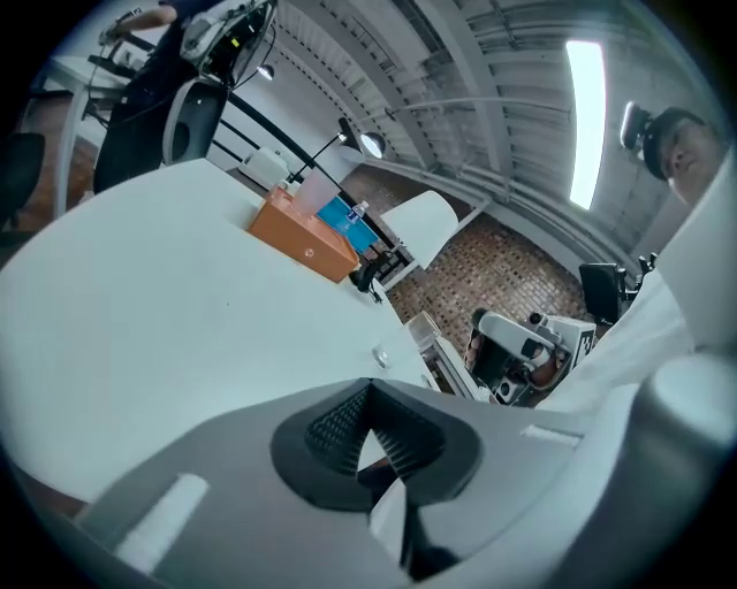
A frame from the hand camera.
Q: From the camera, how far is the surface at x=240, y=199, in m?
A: around 0.316 m
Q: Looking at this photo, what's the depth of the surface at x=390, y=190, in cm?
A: around 383.2 cm
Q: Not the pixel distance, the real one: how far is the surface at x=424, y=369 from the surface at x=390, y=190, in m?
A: around 4.333 m
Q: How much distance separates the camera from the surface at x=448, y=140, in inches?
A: around 91.1 in
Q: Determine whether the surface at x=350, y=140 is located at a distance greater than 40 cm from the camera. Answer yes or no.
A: yes
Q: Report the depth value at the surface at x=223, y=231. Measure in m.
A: around 0.220 m
